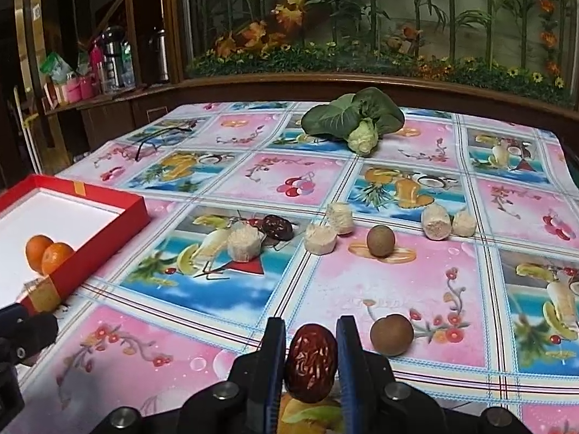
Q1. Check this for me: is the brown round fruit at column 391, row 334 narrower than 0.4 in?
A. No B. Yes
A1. A

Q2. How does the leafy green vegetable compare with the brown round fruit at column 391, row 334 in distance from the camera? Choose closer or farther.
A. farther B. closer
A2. A

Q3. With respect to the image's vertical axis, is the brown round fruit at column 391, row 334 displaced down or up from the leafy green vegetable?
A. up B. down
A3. B

